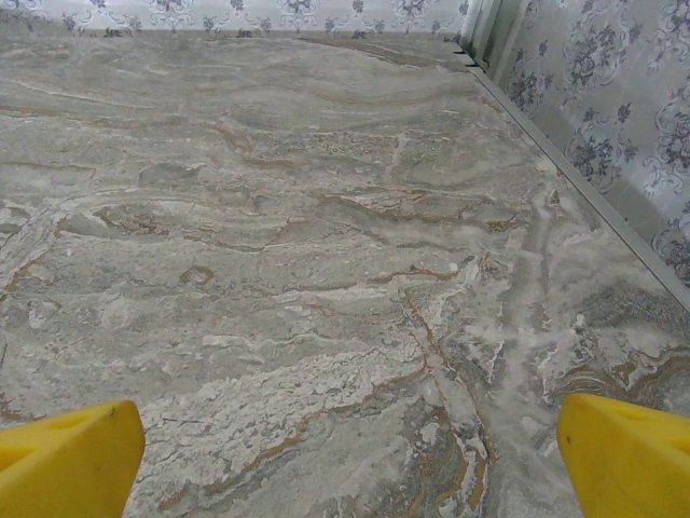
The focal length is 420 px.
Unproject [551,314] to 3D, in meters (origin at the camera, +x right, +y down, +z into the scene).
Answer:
(0.097, 0.026, 0.198)

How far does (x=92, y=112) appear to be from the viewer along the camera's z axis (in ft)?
0.884

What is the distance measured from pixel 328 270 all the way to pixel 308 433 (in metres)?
0.077

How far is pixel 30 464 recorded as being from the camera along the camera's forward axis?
2.60 inches

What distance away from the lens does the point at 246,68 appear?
331mm

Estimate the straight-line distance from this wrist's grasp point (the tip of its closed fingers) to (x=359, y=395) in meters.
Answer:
0.072

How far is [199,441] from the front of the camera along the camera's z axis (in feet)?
0.477

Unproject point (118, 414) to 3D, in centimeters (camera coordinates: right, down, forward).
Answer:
(-4.7, 3.2, 8.6)

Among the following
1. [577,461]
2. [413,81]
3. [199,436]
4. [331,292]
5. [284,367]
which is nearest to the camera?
[577,461]

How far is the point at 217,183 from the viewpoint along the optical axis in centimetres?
23.6

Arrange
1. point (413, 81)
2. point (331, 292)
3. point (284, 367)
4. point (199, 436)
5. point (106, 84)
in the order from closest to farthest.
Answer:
1. point (199, 436)
2. point (284, 367)
3. point (331, 292)
4. point (106, 84)
5. point (413, 81)

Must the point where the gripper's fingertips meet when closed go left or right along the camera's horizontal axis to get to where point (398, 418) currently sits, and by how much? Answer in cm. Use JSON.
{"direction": "right", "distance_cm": 1.8}

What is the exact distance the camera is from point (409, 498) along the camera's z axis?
0.461 ft

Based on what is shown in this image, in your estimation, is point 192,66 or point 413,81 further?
point 413,81

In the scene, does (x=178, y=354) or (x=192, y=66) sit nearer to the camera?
(x=178, y=354)

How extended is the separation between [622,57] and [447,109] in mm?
141

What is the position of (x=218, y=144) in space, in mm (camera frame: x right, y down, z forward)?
(-79, -72, 260)

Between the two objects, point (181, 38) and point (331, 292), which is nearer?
point (331, 292)

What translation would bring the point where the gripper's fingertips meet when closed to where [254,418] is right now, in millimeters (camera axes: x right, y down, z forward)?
(-34, 22, 59)

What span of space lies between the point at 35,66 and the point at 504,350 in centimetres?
36.4

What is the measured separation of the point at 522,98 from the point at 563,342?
0.328m

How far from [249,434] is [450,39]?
0.460 meters

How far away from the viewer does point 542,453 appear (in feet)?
0.508

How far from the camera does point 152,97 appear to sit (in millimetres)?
289

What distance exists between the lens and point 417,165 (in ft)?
0.876

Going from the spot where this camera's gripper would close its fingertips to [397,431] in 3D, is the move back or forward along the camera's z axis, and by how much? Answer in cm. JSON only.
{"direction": "forward", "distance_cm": 6.2}

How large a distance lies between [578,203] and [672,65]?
130mm
